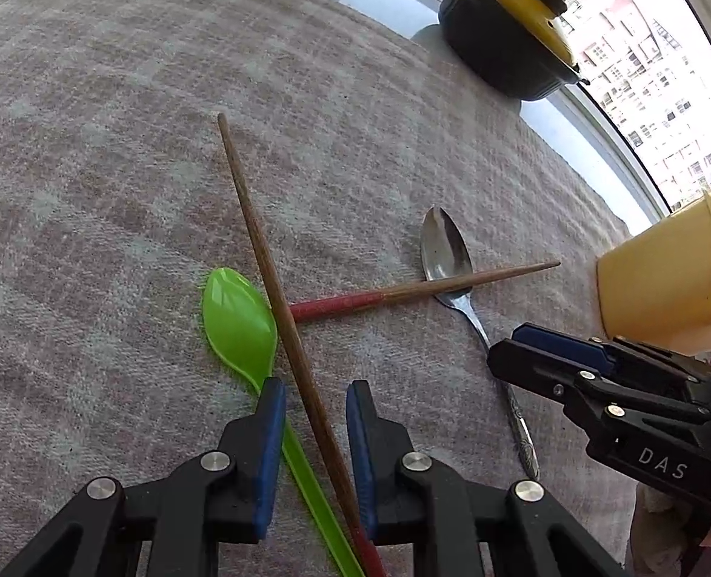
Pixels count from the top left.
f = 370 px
what's the real distance the spot at (37, 353) to the spot at (450, 16)
I need it in cm.
Answer: 40.6
The spot at (305, 2) is how far from the camera, in cm?
Answer: 22.0
how far away is the spot at (147, 364) from the spot at (534, 572)
I need it in cm.
Answer: 12.2
For this image, determine the depth of the spot at (37, 353). I need it in cm.
Answer: 9.0
